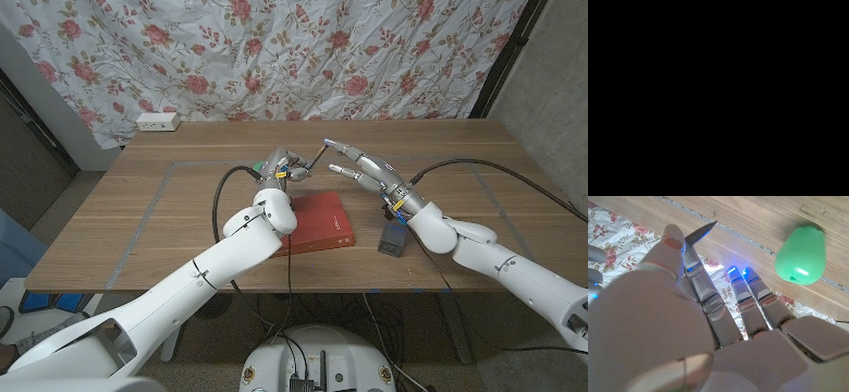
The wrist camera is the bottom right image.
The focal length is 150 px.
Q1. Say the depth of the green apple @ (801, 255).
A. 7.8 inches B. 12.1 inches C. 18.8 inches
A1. A.

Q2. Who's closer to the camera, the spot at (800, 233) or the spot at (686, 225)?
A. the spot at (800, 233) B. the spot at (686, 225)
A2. A.

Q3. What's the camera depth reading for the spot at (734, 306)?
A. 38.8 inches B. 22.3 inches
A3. B.

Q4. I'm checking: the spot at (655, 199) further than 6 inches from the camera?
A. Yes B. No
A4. A.

